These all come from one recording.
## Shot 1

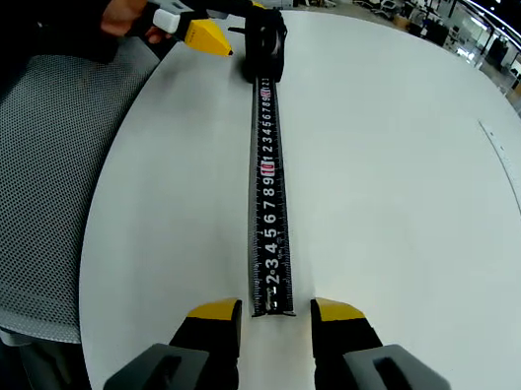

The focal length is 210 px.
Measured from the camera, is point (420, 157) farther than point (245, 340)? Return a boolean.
True

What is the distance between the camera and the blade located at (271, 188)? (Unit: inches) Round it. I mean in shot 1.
Depth: 6 in.

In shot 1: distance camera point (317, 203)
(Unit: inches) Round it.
About 6 in from the camera.

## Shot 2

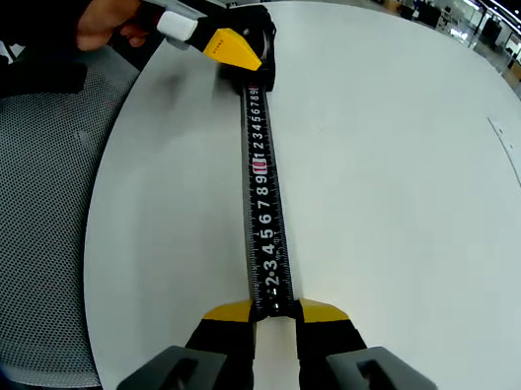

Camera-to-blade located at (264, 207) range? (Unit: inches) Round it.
The blade located at (264, 207) sits about 5 in away.

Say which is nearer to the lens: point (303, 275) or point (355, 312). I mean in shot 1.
Point (355, 312) is nearer the lens.

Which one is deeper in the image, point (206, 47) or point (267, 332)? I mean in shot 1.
That's point (206, 47).

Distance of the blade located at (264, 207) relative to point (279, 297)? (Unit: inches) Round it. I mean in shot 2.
Looks like 2 in.

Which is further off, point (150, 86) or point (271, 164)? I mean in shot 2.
Farther: point (150, 86)

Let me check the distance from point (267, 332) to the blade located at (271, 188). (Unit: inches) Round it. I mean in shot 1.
Approximately 4 in.

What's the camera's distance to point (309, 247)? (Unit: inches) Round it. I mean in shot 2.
Around 5 in.

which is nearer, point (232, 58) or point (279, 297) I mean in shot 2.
I'd say point (279, 297).

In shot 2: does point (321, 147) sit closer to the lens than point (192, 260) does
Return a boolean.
False

